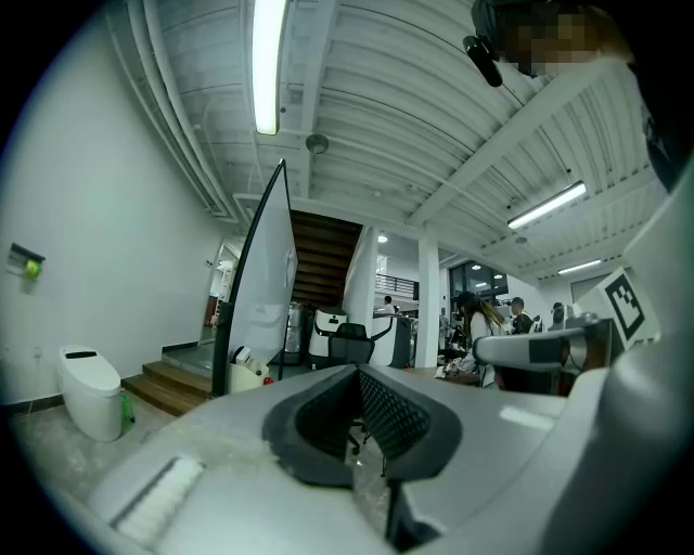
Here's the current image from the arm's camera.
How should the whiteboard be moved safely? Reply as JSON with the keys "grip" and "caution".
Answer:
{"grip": "hold it by the dark frame at its edge", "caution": "move it slowly and keep it clear of the wooden steps and the chair nearby"}
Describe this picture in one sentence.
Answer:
A wide-angle view of a large indoor workspace with a white toilet by the left wall, wooden steps, a whiteboard, a black mesh chair, and several people under a white beamed ceiling with long lights.
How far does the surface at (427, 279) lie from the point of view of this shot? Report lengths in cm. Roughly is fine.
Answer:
I'd estimate 221 centimeters.
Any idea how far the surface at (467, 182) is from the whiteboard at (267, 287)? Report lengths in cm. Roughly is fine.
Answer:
Best guess: 205 centimeters.
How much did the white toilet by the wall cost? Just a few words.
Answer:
Can't tell from the photo.
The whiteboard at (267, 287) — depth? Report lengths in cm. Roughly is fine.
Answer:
Roughly 67 centimeters.
